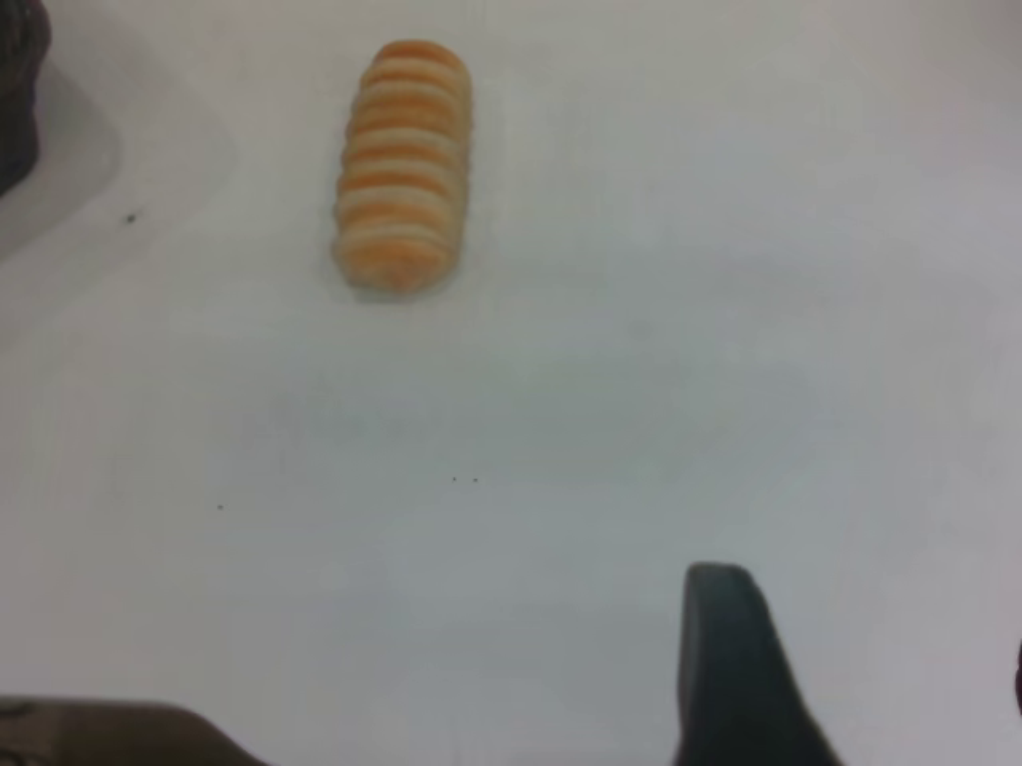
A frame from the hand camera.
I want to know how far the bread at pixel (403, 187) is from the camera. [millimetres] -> About 468 millimetres from the camera.
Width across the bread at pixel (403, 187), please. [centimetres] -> Best guess: 6.2 centimetres.
